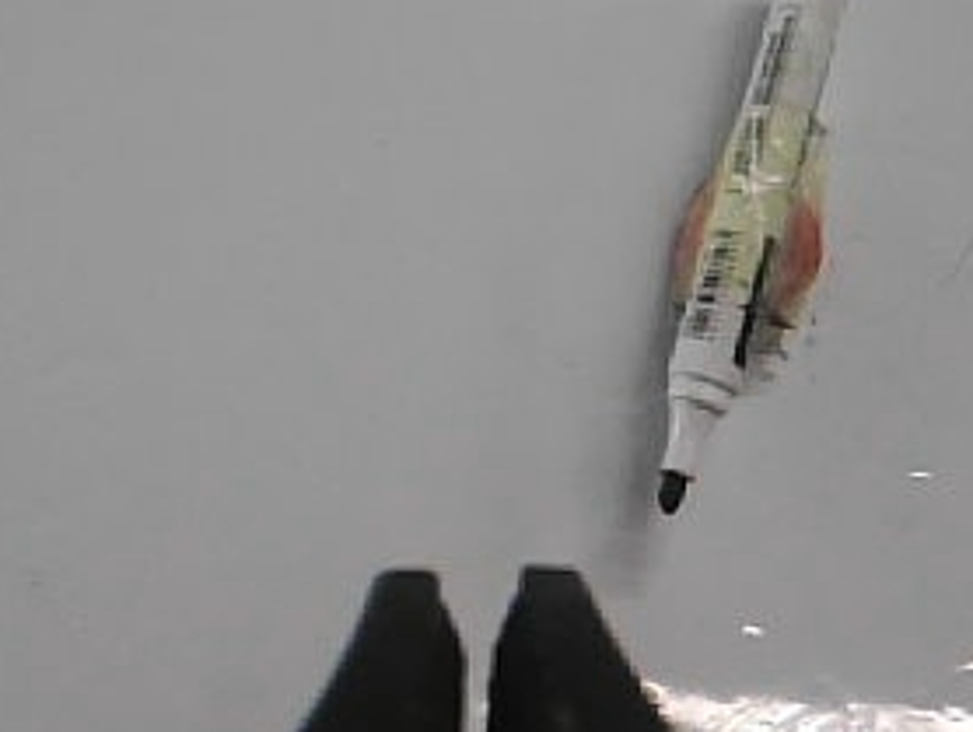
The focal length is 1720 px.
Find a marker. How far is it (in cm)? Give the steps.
Position in the image: (747, 204)
Endpoints: (703, 196), (810, 216)
Apparent size = sqrt((810 - 703)**2 + (216 - 196)**2) = 109 px
Physical size ~ 2.2 cm
Depth = focal length * physical size / apparent size = 1720 * 2.2 / 109 = 34.7 cm
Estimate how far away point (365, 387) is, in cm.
35.3
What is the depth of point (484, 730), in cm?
10.1
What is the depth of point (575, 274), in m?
0.365
